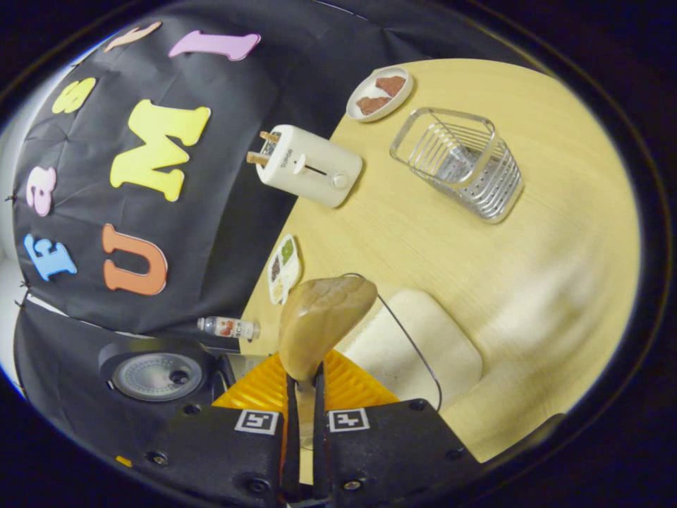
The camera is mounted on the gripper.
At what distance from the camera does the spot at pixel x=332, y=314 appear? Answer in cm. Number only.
8.4

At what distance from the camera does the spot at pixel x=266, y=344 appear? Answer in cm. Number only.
56.3

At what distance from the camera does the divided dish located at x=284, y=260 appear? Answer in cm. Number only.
57.2

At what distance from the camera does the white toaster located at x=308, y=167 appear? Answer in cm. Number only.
34.7

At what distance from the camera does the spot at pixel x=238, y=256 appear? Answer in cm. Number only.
75.0

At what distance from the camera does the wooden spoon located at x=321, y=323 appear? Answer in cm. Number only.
8.6

